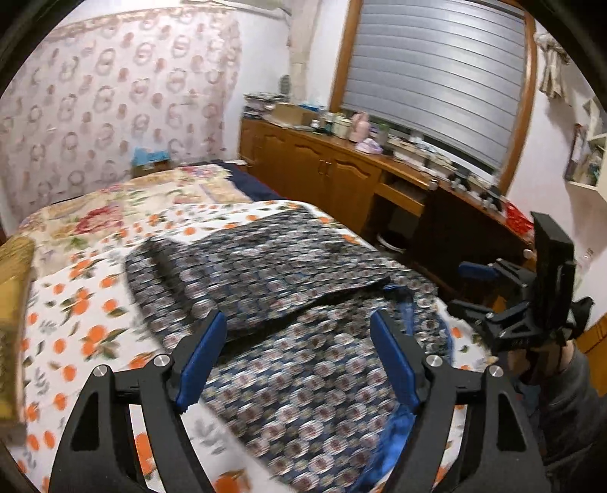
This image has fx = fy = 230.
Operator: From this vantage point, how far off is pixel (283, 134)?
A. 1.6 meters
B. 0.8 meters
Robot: A
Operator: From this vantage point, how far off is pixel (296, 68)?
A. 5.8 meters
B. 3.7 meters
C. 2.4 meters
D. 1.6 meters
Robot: D
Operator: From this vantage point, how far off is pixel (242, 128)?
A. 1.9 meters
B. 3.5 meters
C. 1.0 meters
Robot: A
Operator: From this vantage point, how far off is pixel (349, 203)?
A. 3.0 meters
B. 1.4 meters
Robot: B
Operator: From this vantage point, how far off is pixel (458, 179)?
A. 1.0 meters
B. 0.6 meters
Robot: A
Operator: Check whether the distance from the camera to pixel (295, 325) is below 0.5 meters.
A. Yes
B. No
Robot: A
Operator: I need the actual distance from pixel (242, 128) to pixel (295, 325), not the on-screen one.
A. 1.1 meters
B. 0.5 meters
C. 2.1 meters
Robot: C
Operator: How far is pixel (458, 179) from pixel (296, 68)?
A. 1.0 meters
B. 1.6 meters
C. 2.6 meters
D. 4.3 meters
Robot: B
